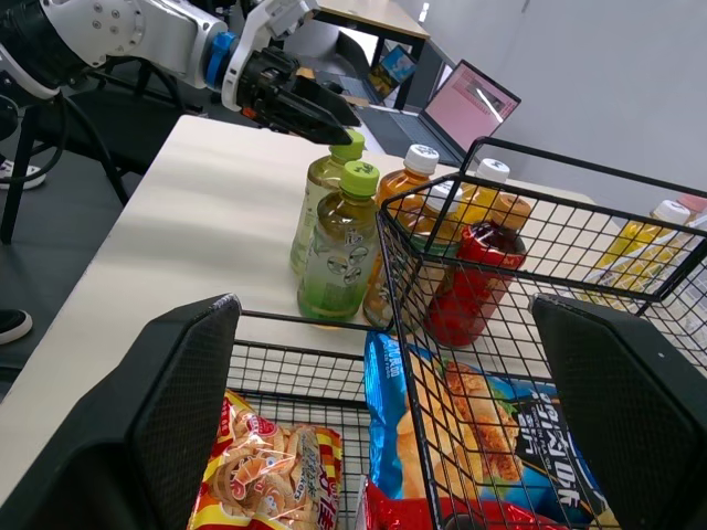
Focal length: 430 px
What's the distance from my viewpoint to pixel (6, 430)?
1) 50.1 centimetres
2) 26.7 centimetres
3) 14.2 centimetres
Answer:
2) 26.7 centimetres
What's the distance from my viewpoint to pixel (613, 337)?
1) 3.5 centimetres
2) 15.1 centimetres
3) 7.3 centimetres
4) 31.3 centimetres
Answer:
3) 7.3 centimetres
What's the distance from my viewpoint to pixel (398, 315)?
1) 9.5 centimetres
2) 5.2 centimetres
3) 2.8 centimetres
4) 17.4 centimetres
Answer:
4) 17.4 centimetres
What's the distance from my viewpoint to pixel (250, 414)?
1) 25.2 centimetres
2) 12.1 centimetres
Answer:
1) 25.2 centimetres
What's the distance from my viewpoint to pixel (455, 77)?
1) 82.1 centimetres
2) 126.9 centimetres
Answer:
2) 126.9 centimetres
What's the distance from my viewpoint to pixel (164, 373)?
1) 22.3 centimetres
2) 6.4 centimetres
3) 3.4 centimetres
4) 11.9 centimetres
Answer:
2) 6.4 centimetres
